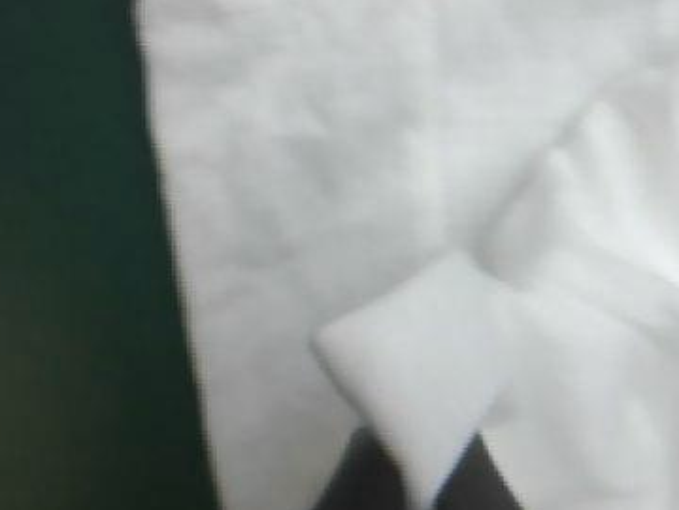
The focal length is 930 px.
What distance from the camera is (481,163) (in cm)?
16.6

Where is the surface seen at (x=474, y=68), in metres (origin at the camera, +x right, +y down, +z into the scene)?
(0.024, -0.033, 0.165)

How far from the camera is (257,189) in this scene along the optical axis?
168mm

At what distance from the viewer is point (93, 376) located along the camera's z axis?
175 mm

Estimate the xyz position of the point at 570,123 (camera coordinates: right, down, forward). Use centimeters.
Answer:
(4.2, -2.4, 16.5)

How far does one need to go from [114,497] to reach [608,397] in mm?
92

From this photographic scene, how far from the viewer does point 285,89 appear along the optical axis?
167 millimetres

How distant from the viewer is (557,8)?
0.164 m

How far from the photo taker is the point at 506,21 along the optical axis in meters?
0.165

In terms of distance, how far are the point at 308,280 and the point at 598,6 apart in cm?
7.2

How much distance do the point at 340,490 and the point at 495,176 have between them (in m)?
0.083

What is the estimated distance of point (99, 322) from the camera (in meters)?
0.174

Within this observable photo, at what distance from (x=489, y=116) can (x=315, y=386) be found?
5.8 cm

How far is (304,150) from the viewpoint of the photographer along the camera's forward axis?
0.549 ft

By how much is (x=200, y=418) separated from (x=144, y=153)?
4.9 centimetres

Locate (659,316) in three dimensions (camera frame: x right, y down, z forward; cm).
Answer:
(5.6, 1.1, 16.1)

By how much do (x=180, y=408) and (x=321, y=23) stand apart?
2.95 inches

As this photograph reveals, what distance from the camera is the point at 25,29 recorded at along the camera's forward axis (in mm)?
170
